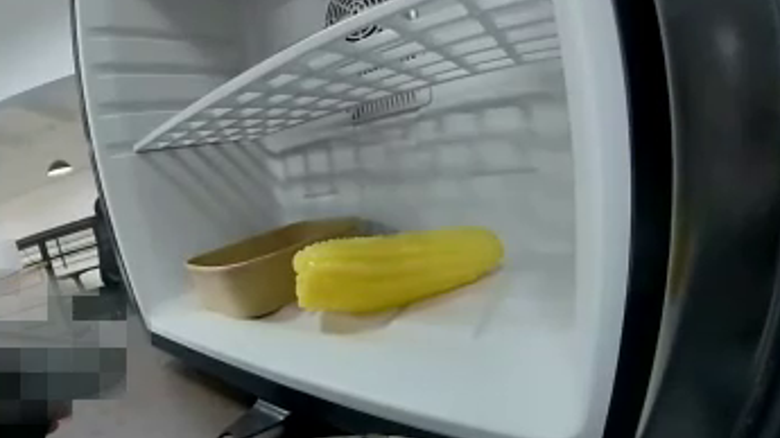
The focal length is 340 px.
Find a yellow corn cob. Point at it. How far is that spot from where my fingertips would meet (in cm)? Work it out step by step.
Where the fingertips would meet: pixel (347, 420), depth ≈ 10.7 cm
Yellow corn cob: pixel (356, 276), depth ≈ 21.6 cm
Forward = object depth − fingertip depth = 21.6 − 10.7 = 10.9 cm
Right of the fingertips ≈ -0.1 cm
Down from the fingertips ≈ -4.3 cm
Straight-line distance = √(forward² + right² + down²) = √(10.9² + (-0.1)² + (-4.3)²) = 11.7 cm
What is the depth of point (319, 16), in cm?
32.8
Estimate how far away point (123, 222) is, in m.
0.29
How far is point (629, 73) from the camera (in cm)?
6.7
